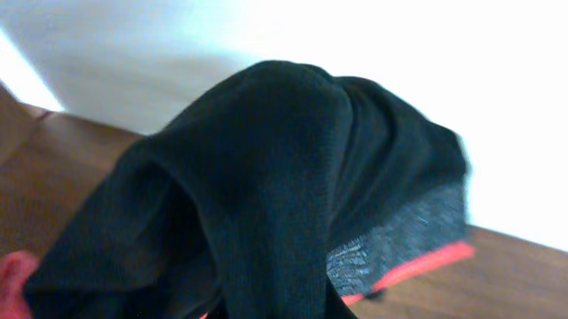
Give me the range from the camera to the spot at (39, 66). (Unit: cm) A rough figure will do. Digits only.
42
Camera-to-spot at (509, 69) range? (Unit: cm) A rough figure will do. Digits only.
27
please estimate depth for the spot at (499, 231)
(Unit: cm) A rough figure will do. Digits only.
49
Is the spot at (473, 102) less than 50 cm out from the lens? Reply YES or NO.
YES
Find the difference in distance from the camera, the spot at (31, 186) versus the spot at (140, 17). (Unit: cm) A rough figure will do. Digits only.
11
